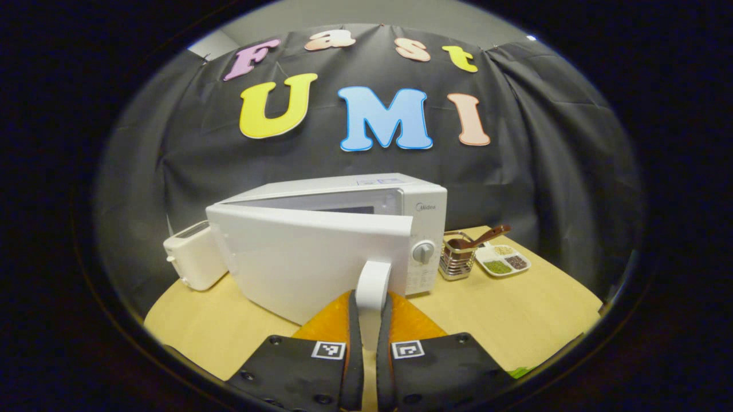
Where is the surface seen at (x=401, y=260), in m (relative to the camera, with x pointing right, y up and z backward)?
(0.027, -0.045, -0.136)

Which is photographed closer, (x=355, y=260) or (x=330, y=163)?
(x=355, y=260)

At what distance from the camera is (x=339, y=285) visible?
16.0 cm

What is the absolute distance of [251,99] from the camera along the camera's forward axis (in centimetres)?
51.7

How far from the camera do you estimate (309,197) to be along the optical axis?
0.899ft

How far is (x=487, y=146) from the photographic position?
67.0 centimetres

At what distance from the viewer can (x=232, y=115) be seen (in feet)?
1.68

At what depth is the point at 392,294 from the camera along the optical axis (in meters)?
0.13

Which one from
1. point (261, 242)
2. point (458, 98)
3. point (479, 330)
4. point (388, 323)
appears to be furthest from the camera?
point (458, 98)

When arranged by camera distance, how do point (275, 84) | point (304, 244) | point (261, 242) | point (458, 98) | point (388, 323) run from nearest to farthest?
1. point (388, 323)
2. point (304, 244)
3. point (261, 242)
4. point (275, 84)
5. point (458, 98)

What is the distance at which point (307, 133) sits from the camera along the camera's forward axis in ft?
1.96

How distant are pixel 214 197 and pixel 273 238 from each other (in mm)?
677

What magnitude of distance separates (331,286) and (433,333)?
0.12 m

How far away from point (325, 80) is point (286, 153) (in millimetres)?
392

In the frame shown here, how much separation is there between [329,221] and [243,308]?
0.41 meters

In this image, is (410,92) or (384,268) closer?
(384,268)

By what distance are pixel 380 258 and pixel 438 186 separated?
0.21 m

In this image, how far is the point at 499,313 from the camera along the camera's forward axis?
9.78 inches

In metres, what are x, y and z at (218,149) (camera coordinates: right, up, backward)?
(-0.610, 0.277, -0.530)

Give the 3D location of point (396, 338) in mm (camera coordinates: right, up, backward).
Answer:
(16, -79, -74)

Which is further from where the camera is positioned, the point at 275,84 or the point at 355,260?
the point at 275,84

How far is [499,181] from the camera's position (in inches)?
27.49

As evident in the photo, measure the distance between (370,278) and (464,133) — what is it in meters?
0.81
